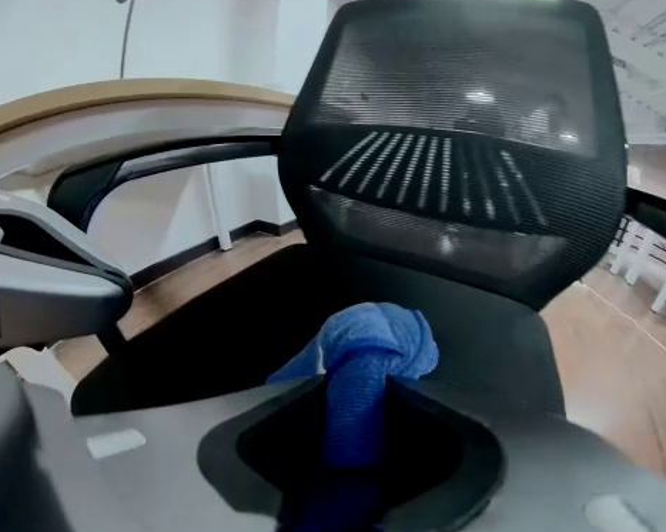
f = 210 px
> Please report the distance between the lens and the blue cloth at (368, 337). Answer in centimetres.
9.6
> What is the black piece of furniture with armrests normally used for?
Sitting on
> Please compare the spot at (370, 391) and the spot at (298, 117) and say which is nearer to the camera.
spot at (370, 391)
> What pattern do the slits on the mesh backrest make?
A fanned-out row of lines
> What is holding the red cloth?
The cloth is blue, not red, and the gripper is holding it.
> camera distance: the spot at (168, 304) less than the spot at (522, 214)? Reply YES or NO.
NO.
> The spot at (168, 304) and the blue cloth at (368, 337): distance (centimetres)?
120.4
